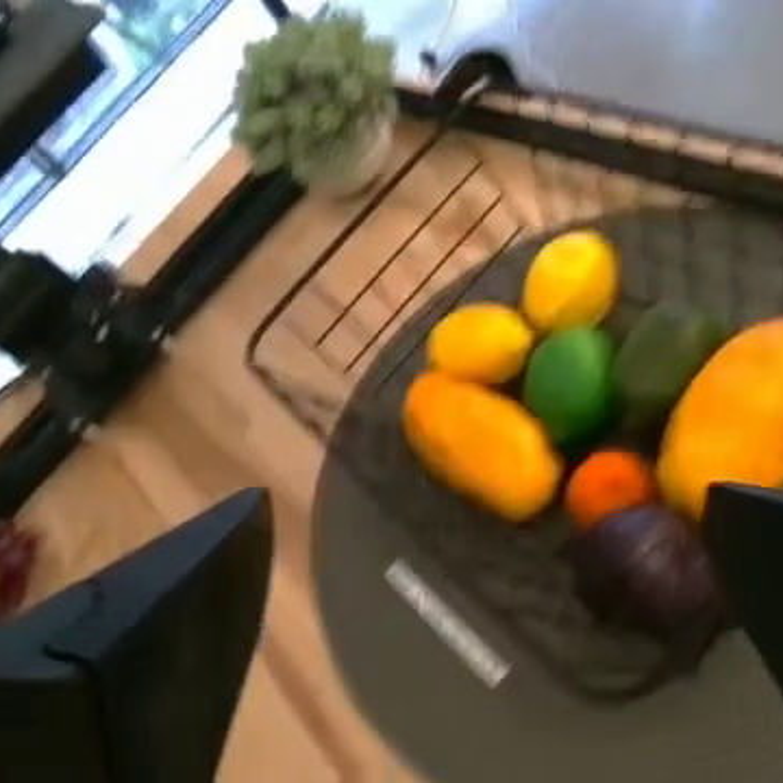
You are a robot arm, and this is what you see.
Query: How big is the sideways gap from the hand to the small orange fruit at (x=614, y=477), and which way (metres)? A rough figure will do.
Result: 0.08 m right
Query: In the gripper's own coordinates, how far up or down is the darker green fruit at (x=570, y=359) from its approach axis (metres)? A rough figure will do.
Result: 0.06 m down
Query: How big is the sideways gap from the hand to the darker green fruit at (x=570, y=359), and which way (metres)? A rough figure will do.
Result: 0.07 m right
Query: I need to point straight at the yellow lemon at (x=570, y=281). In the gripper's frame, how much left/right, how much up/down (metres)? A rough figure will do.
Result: 0.07 m right and 0.03 m down
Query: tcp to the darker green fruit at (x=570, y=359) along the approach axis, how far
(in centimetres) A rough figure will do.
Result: 28 cm
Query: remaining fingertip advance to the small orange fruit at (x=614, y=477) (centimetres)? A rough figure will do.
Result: 22 cm
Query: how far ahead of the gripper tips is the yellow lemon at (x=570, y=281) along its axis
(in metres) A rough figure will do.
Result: 0.32 m
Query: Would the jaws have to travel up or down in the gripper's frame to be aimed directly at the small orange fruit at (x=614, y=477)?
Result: down
